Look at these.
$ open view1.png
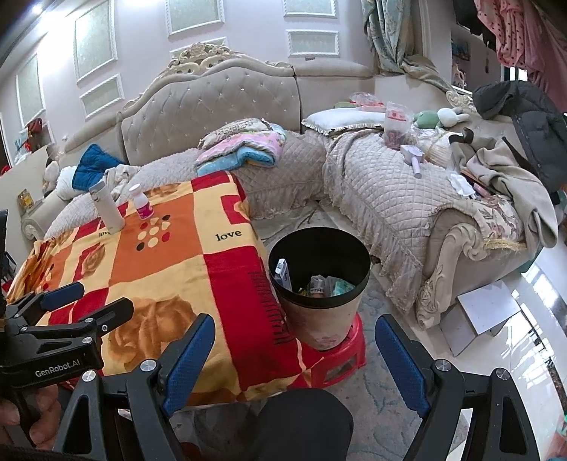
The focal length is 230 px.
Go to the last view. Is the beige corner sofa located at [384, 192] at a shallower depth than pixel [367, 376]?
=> no
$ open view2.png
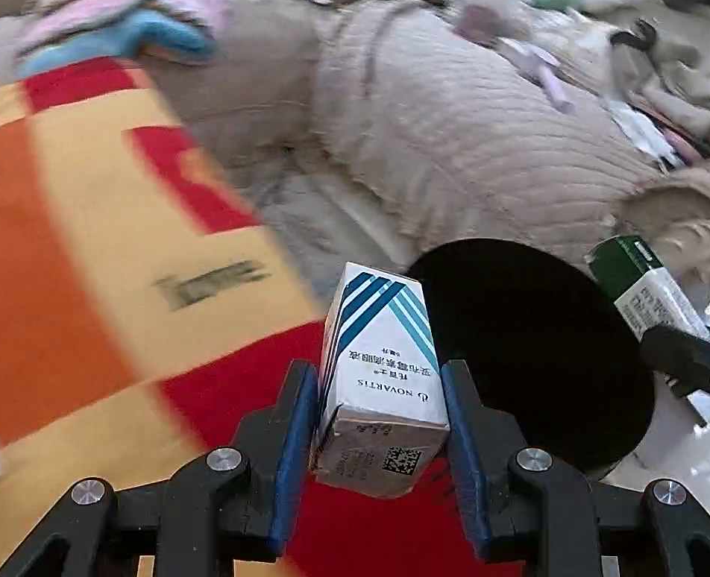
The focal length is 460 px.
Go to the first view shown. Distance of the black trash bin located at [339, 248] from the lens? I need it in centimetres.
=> That's 52.7 centimetres.
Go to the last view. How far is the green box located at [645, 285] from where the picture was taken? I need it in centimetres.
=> That's 16.4 centimetres.
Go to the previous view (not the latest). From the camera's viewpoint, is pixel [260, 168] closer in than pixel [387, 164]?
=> no
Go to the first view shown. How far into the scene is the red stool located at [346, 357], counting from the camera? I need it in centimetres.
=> Around 54.3 centimetres.
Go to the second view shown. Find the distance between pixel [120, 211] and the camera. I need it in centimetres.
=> Approximately 27.5 centimetres.
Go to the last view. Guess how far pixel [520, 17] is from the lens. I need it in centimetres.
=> It's 99.9 centimetres away.
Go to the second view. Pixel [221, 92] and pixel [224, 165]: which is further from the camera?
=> It would be pixel [224, 165].
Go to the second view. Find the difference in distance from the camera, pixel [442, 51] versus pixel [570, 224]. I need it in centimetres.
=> Around 24.4 centimetres, I think.
